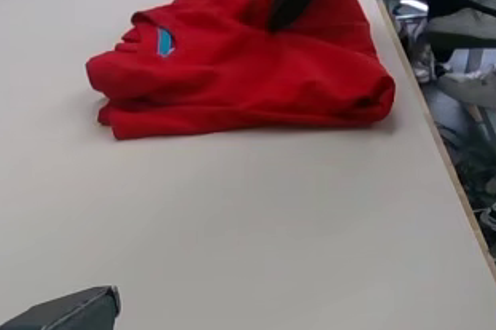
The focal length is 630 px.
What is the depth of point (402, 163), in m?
0.389
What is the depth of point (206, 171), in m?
0.386
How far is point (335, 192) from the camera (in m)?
0.365
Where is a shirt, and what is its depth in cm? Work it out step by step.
Pixel: (232, 56)
Edge pixels: (86, 64), (376, 50)
Span in the image = sqrt((376 - 86)**2 + (64 - 50)**2) = 290 px
True span ~ 21.2 cm
Distance = focal length * true span / span in the image = 630 * 21.2 / 290 = 46.1 cm
